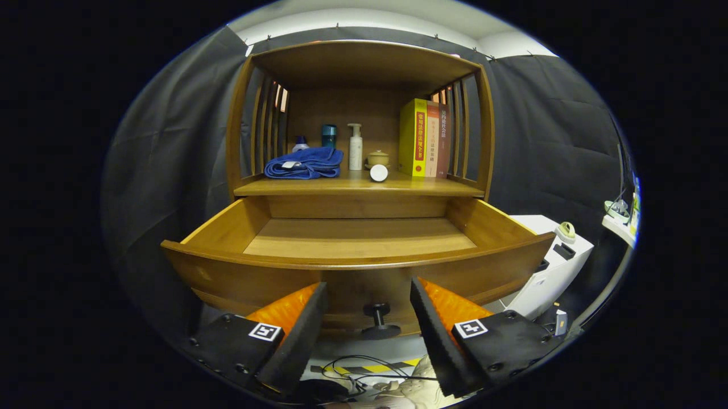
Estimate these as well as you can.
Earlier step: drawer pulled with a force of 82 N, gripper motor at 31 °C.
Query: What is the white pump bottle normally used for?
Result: It is normally used to dispense a liquid such as soap or lotion.
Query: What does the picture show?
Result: A two-fingered gripper faces a wooden cabinet with an open, empty drawer and a shelf holding a blue cloth, bottles, a small pot and books.
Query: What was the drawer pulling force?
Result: The drawer was pulled with a force of 82 N.
Query: How far from the camera would you say the wide brown wooden drawer @ (358, 236) is? (in cm)
Result: It's about 40.1 centimetres away.
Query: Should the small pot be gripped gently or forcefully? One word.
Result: Gently
Query: how far between the white pump bottle @ (355, 147) and the point @ (318, 186)
(in cm)
Result: They're about 32.8 centimetres apart.
Query: What distance separates the white pump bottle @ (355, 147) from the camera? (in cm)
Result: Its depth is about 59.9 centimetres.
